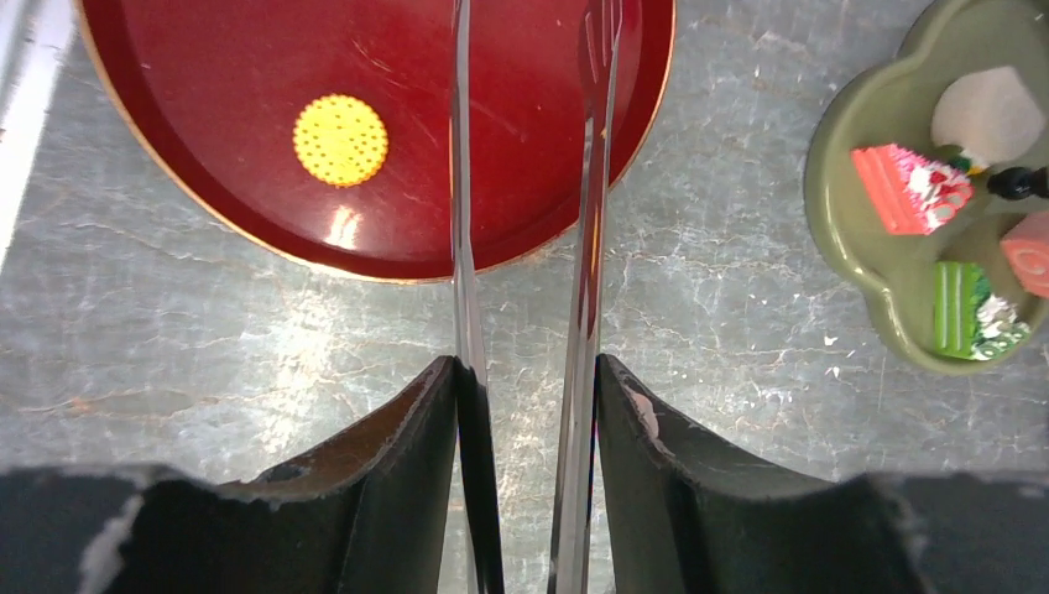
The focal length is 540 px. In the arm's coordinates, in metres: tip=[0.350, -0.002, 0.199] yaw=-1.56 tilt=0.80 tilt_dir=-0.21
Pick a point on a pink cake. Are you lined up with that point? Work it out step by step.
Pink cake: pixel (919, 191)
Where the gripper would land if lowered vertically: (464, 299)
Offset right in the picture ≈ 0.292 m
Offset up in the picture ≈ 0.066 m
Picture right, in the arm's axes = (cos(yaw), sin(yaw)) = (cos(-1.56), sin(-1.56)) = (0.011, -1.000)
Picture up, in the arm's axes = (-sin(yaw), cos(yaw)) = (1.000, 0.011)
Move = offset right × picture right + offset up × picture up = 0.292 × (0.011, -1.000) + 0.066 × (1.000, 0.011) = (0.069, -0.291) m
Target = tip + move = (0.350, -0.002) + (0.069, -0.291) = (0.419, -0.293) m
Length of the move = √(0.069² + (-0.291)²) = 0.299 m
Lined up (within 0.02 m)? 0.299 ≥ 0.02, so no
